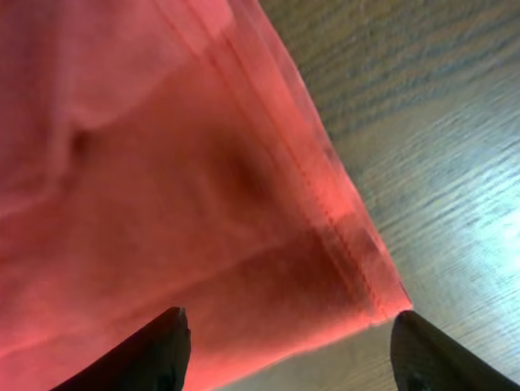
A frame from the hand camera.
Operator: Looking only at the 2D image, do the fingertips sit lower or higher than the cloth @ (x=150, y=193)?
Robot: Lower.
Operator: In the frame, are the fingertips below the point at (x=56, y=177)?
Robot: Yes.
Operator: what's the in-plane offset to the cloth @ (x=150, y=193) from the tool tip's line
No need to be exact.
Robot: 5 cm left, then 2 cm up.
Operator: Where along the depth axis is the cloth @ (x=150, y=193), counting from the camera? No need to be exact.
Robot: 12 cm.
